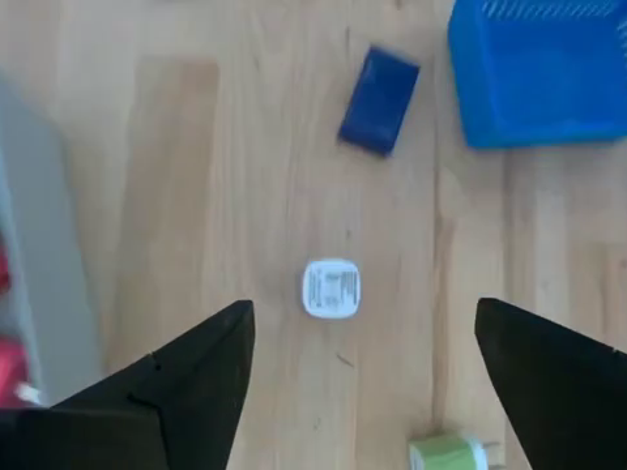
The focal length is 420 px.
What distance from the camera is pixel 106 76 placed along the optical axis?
0.257 metres

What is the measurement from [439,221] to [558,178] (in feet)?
0.309

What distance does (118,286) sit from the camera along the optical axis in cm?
24.2

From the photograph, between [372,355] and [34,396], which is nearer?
[34,396]

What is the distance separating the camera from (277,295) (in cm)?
25.1

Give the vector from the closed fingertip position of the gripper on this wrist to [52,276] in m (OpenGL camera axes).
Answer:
(-0.128, 0.002, -0.079)

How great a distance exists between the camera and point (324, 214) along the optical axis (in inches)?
10.29

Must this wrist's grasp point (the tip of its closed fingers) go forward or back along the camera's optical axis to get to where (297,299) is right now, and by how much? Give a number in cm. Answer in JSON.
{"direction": "forward", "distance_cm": 14.3}

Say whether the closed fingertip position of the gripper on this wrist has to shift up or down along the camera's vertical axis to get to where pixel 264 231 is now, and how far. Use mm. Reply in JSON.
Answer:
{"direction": "up", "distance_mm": 22}

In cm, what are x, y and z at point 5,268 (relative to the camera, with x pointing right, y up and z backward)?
(-15.2, -1.7, -21.1)

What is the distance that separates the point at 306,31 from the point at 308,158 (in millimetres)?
85

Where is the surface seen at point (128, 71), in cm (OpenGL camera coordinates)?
(-11.2, 9.9, -25.8)

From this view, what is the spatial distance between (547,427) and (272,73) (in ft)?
0.809

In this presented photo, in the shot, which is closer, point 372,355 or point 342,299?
point 342,299

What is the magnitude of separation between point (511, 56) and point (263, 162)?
0.618 ft

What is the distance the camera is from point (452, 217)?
0.892 feet

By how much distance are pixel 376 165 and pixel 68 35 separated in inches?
7.97

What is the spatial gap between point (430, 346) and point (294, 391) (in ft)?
0.287

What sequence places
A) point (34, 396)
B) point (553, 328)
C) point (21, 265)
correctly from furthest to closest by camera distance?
point (34, 396) → point (21, 265) → point (553, 328)

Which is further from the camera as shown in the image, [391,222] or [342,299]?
[391,222]

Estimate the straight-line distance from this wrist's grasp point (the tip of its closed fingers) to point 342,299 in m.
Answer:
0.110

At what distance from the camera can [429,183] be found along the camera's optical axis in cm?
27.3

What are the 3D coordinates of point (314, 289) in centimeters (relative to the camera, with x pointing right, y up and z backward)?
(0.0, -2.8, -21.8)

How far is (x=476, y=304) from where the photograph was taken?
266 millimetres

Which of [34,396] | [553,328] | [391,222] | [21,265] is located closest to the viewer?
[553,328]

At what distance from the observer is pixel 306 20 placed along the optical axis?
276 millimetres

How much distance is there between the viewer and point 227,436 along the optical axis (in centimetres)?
8.5
